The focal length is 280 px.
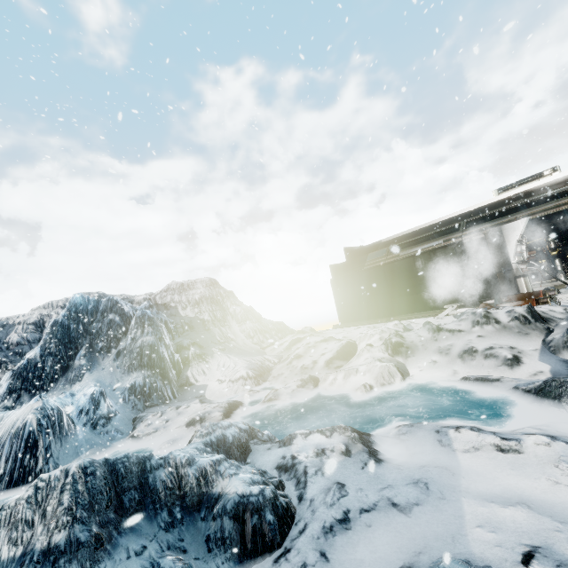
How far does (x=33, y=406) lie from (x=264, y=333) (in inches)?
402

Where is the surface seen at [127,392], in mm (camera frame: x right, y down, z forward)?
(-5158, 3580, 9352)

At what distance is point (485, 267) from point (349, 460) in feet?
35.3

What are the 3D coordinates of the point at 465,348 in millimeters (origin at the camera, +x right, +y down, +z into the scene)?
(4663, 1653, 7297)

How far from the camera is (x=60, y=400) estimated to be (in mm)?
8078

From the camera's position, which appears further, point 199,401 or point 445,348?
point 199,401

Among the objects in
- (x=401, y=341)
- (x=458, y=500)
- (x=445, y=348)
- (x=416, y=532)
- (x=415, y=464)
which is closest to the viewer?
(x=416, y=532)

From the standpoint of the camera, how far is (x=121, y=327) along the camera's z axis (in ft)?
42.4

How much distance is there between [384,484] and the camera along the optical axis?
340 cm

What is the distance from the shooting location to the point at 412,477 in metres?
3.46

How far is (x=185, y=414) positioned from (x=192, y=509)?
17.0 feet

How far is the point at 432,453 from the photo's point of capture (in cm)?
394

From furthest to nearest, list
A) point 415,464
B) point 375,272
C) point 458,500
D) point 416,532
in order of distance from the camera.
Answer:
point 375,272 → point 415,464 → point 458,500 → point 416,532

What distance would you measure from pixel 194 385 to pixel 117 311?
610 cm

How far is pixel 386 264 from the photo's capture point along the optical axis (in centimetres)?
1431

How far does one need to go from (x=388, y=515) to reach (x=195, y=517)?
2038mm

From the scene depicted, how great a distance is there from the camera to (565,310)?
819 centimetres

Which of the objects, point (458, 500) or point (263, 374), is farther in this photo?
point (263, 374)

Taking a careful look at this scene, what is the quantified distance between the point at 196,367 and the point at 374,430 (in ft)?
28.1

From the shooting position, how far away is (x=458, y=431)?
4160 mm

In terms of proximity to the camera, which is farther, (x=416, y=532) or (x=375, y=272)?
(x=375, y=272)

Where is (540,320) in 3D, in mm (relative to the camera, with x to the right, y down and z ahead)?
(6640, 952, 7340)

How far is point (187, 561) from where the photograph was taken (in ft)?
8.68
